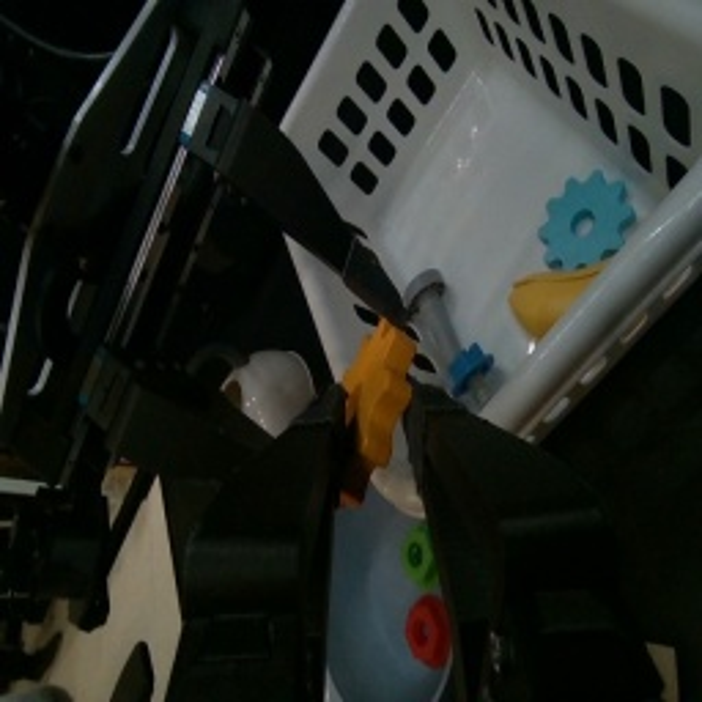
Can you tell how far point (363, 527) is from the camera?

I'd say 35 centimetres.

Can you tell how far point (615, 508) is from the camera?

I'd say 24 centimetres.

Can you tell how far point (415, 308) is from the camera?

I'd say 33 centimetres.

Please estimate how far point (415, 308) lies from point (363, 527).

They're about 14 centimetres apart.

